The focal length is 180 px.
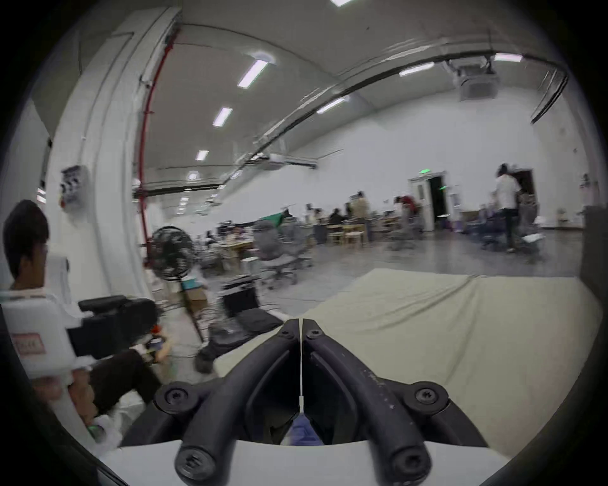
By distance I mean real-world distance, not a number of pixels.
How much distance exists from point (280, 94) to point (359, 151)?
14.599 ft

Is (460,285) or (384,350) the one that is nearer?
(384,350)

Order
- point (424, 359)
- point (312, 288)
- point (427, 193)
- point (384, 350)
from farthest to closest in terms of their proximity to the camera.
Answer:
point (427, 193)
point (312, 288)
point (384, 350)
point (424, 359)

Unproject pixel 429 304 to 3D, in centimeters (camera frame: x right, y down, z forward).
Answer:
(69.1, 33.6, 79.7)

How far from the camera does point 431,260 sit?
2925mm

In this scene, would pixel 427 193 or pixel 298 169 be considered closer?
pixel 427 193

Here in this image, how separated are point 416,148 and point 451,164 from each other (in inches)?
58.90

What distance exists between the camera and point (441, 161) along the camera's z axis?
4791 millimetres

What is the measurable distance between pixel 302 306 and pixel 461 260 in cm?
307.6

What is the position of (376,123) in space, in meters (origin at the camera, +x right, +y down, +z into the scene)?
(3.147, -5.233, 6.287)

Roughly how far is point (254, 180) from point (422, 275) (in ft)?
28.623

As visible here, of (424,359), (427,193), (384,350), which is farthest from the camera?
(427,193)

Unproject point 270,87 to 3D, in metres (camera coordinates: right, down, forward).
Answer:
(-0.969, -4.501, 3.857)

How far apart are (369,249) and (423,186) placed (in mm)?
3611

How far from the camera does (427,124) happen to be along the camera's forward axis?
469.6 cm

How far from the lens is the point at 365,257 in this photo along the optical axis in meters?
4.064

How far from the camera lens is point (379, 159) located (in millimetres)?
6688

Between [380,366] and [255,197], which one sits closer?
[380,366]

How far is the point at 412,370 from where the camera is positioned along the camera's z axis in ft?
1.432

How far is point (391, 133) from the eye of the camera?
597.9cm

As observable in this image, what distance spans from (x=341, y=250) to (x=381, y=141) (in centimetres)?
510.9

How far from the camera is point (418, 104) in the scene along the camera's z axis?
463.0 cm

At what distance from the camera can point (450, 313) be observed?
65.3cm
